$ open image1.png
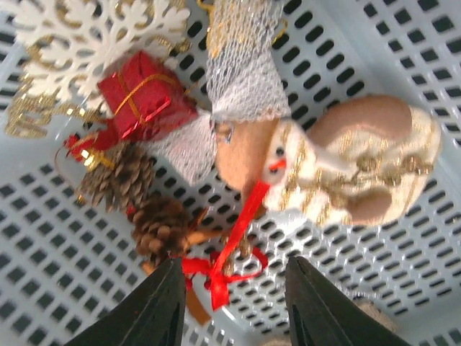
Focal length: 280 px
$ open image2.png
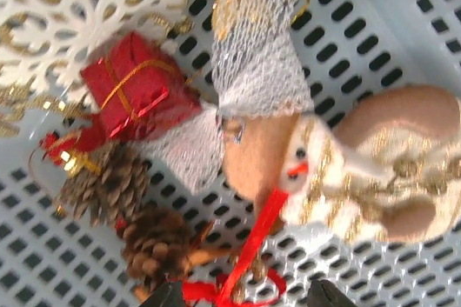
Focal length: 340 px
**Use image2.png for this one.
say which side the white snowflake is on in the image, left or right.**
Left.

